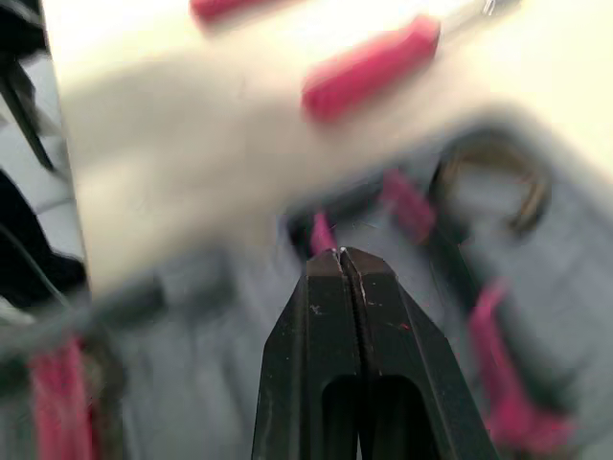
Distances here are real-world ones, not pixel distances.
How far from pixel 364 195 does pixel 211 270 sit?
68 mm

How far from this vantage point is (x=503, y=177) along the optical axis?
15.0 cm

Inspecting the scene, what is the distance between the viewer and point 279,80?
0.692 feet

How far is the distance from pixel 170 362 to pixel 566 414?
0.127m

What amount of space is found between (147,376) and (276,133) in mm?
124

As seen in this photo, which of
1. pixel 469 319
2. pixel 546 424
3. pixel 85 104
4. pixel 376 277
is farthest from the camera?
pixel 85 104

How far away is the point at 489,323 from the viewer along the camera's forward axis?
12.0cm

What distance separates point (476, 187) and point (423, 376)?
112 mm

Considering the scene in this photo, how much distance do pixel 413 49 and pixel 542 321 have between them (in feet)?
0.508

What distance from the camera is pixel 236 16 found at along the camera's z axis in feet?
0.810

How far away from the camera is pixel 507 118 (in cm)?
18.0

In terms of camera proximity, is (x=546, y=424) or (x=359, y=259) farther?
(x=546, y=424)

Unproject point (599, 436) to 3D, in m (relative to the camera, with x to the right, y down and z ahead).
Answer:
(0.082, 0.058, 0.104)

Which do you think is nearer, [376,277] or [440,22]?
[376,277]

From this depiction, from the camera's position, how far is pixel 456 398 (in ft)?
0.187

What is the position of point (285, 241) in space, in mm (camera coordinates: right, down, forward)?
(-9, 4, 143)

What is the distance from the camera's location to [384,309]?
2.65 inches

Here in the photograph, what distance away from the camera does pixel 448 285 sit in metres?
0.134

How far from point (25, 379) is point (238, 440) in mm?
81

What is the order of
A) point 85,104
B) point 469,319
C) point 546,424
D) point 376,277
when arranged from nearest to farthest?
point 376,277 < point 546,424 < point 469,319 < point 85,104

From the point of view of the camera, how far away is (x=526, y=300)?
12.6 cm

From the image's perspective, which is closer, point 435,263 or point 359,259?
point 359,259

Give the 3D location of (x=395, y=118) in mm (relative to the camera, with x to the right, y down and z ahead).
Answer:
(44, -57, 188)
